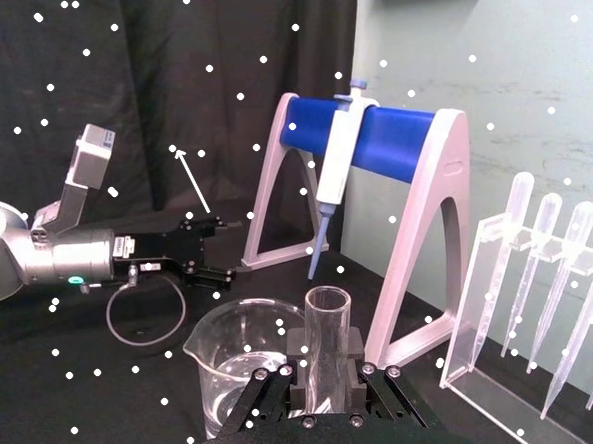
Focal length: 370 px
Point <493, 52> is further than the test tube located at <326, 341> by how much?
514 mm.
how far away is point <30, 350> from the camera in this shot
The depth is 420 mm.
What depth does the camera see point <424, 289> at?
Roughly 900 mm.
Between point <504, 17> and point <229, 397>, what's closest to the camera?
point <229, 397>
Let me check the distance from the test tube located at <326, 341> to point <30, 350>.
I get 438 mm.
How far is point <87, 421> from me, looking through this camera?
It's roughly 338 mm from the lens.
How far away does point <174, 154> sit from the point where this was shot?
Its depth is about 828 mm.
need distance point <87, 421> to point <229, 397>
My estimate is 185 mm.
